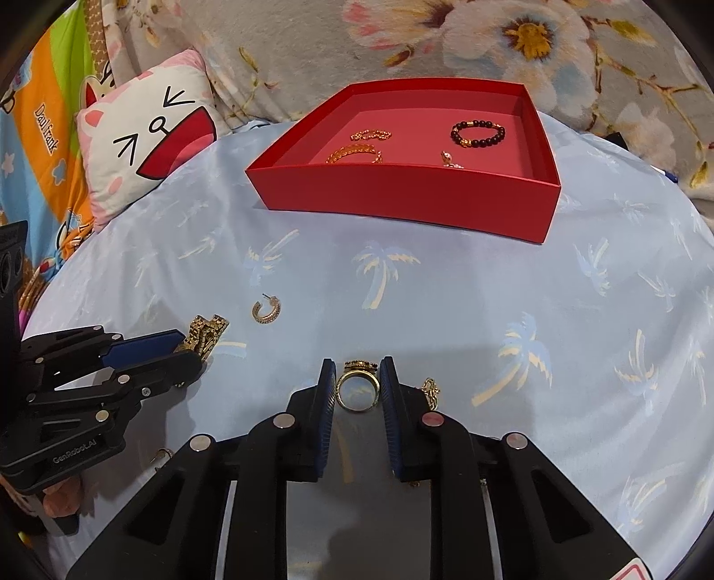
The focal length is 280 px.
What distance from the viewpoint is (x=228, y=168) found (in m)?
0.34

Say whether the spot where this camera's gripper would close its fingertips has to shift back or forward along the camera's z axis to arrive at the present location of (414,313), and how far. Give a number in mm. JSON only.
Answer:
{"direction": "forward", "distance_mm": 19}

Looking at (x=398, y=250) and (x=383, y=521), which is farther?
(x=398, y=250)

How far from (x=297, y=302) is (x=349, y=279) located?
3.5cm

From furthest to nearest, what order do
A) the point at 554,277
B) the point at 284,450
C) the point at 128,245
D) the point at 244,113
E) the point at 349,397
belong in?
the point at 244,113, the point at 128,245, the point at 554,277, the point at 349,397, the point at 284,450

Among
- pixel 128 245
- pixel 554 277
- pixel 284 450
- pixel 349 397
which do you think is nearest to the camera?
pixel 284 450

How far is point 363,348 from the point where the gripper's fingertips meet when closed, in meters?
0.02

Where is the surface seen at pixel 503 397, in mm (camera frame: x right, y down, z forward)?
(68, 45, 111)

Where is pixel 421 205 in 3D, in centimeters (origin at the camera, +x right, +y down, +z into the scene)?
(4.3, -6.4, 17.7)

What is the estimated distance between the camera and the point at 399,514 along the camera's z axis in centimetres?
8.7

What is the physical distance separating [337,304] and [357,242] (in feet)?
0.18

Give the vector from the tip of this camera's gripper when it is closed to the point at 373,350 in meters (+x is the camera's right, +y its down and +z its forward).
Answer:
(0.006, -0.011, 0.010)

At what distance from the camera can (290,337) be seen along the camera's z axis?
15.1 centimetres

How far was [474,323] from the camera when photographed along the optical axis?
0.453 ft

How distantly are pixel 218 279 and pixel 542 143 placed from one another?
0.908ft

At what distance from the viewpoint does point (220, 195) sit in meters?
0.29

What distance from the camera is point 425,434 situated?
2.95 inches

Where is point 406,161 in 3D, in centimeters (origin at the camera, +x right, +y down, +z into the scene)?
(4.6, -13.4, 24.0)

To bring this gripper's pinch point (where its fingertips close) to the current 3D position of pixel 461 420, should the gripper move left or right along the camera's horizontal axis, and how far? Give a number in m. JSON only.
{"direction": "right", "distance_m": 0.044}

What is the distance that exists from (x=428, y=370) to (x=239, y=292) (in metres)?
0.13

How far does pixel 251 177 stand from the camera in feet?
0.71

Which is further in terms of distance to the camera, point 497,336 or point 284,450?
point 497,336

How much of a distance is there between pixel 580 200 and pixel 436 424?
24.2 centimetres

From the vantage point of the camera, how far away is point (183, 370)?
128 mm

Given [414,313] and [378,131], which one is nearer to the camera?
[414,313]

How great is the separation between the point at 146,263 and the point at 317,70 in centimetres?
41.0

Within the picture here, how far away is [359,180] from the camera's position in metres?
0.18
